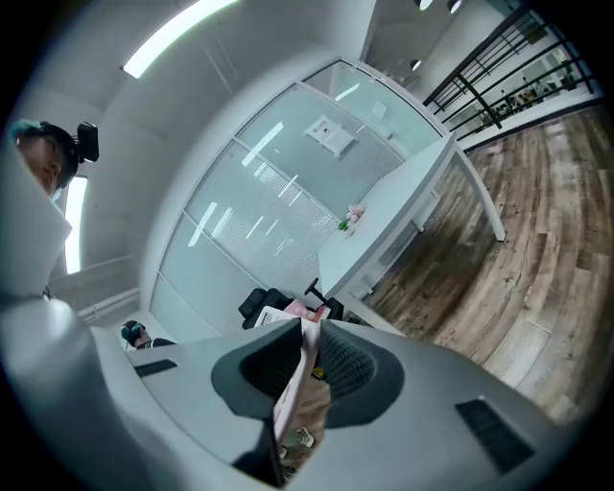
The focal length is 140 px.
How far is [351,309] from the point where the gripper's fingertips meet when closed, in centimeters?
53.5

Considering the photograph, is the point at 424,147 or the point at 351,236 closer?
the point at 351,236

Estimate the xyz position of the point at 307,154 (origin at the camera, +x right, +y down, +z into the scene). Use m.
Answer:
(-0.019, -1.024, 1.447)

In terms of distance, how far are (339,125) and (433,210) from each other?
60.83 inches

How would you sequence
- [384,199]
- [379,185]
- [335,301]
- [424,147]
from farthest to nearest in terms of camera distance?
[424,147] → [379,185] → [335,301] → [384,199]

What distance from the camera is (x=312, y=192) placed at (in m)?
1.50

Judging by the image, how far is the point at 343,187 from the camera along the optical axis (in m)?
1.49

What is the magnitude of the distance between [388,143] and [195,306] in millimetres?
3314

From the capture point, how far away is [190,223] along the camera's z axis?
152.9 centimetres

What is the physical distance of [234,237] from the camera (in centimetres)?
155.5

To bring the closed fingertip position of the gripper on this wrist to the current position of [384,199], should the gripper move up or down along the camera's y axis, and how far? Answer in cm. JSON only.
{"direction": "up", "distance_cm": 32.7}

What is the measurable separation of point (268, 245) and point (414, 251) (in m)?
1.60

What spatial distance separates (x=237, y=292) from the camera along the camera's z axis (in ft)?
5.34

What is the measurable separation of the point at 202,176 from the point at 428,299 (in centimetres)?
260.0

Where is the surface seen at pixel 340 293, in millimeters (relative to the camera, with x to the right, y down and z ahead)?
(120, 183, 541)

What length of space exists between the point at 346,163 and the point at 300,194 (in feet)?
2.05

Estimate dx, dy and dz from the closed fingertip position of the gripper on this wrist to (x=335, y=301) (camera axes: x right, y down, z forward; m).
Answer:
(0.202, 0.357, 0.930)

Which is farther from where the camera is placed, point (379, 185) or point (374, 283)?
point (374, 283)

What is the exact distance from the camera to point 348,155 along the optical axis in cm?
143.7

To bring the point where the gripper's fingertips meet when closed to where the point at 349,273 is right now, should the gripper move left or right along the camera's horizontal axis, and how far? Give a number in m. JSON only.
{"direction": "right", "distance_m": 0.157}

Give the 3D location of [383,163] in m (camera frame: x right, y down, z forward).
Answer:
(0.859, -0.970, 1.436)

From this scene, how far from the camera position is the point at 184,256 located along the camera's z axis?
5.182ft

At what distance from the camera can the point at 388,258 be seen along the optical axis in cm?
157.3

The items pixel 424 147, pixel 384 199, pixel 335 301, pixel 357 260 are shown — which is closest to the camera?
pixel 357 260

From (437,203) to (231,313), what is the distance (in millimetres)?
3004

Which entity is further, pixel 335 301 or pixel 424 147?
pixel 424 147

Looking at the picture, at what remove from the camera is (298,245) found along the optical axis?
5.128ft
